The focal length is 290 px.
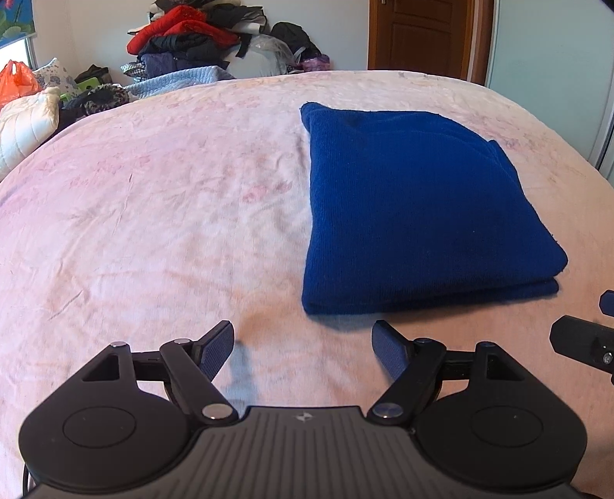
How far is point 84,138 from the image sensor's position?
1.443 feet

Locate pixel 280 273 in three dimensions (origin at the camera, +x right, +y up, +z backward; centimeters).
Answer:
(-1.8, -1.7, -19.8)

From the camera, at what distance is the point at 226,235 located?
226 millimetres

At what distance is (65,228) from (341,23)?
2.408 metres

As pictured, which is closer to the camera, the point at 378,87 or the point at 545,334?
the point at 545,334

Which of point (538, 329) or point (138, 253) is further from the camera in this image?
point (138, 253)

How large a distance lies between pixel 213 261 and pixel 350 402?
0.137m

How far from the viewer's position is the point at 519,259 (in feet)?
0.541

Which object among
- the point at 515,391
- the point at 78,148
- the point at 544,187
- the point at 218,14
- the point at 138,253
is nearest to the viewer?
the point at 515,391

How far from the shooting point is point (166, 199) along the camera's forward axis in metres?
0.266

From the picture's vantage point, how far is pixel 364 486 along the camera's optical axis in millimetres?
35

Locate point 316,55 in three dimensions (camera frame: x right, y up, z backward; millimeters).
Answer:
(73, 1414, -1773)

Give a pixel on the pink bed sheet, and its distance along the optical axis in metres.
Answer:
(152, 215), 0.250 metres

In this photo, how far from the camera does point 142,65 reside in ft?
4.185

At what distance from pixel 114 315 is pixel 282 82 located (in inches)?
22.58

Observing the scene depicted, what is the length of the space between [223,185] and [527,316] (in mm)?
293

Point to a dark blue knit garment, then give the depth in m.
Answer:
(416, 207), 0.191 m

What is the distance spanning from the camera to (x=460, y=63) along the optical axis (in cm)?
191.1

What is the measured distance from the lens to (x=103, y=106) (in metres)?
0.590
